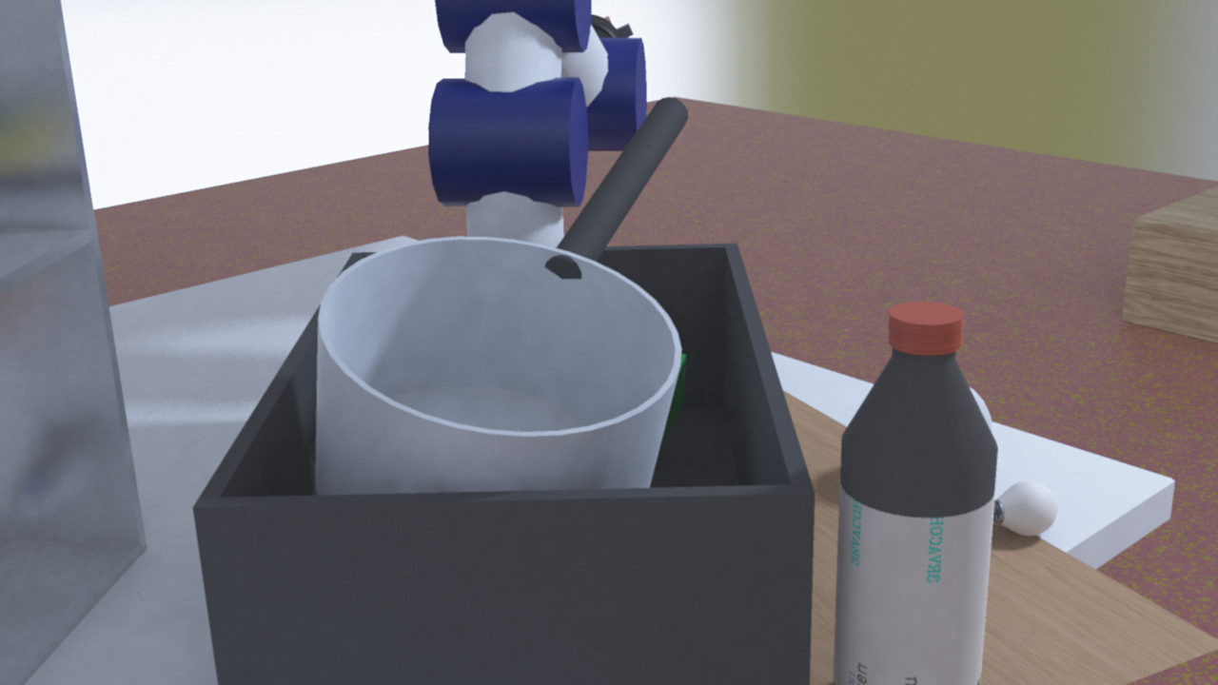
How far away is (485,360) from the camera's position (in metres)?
0.754

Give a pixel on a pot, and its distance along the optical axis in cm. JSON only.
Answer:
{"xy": [500, 357], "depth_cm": 75.4}

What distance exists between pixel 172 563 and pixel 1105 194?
4751 mm

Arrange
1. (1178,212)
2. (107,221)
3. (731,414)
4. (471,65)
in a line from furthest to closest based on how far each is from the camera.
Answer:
(107,221), (1178,212), (471,65), (731,414)

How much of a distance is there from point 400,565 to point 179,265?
161.34 inches

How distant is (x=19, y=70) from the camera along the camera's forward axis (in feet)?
2.301

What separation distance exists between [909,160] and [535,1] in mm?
4872

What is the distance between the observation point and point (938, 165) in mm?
5529

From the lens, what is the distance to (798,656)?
603 millimetres

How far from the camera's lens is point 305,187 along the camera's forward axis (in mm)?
5439

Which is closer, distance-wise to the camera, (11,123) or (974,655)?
(974,655)

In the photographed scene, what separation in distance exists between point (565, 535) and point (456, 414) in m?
0.173

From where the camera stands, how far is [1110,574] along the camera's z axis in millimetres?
2470

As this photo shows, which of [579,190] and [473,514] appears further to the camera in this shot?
[579,190]

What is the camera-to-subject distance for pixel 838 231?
464.2 centimetres

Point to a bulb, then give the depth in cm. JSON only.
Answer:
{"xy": [1026, 508], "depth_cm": 77.0}

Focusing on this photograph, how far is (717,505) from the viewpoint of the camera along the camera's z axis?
1.895 ft

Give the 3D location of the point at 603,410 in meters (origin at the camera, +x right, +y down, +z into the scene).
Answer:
(-0.003, 0.036, 0.740)

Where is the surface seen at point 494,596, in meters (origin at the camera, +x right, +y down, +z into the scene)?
(-0.049, 0.109, 0.593)
